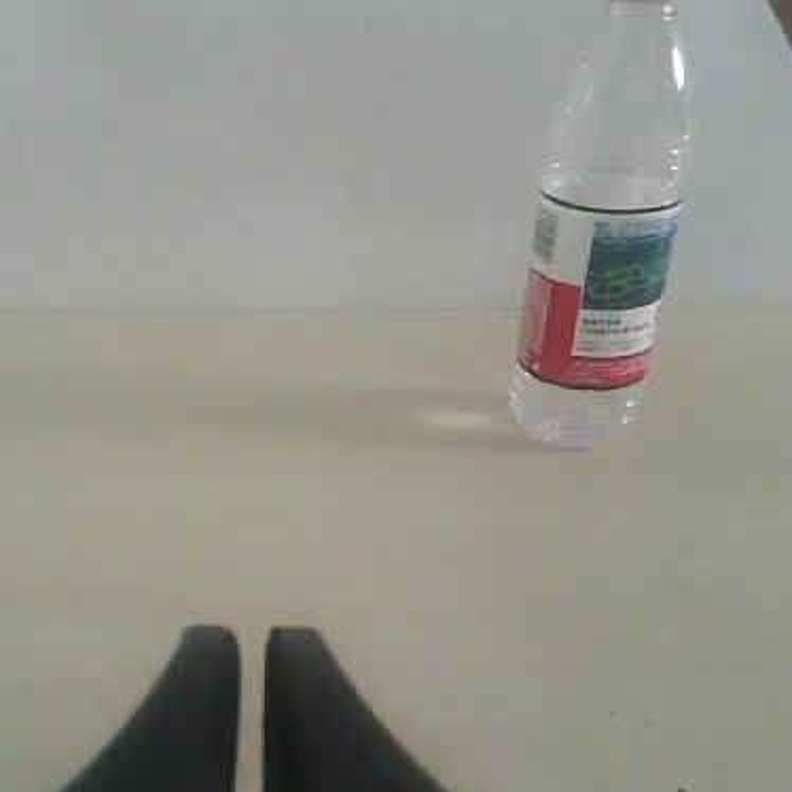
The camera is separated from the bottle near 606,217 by 47 cm.
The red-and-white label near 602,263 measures 6 cm across.
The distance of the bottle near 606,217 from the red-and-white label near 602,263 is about 2 cm.
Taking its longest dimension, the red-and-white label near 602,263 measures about 8 cm.
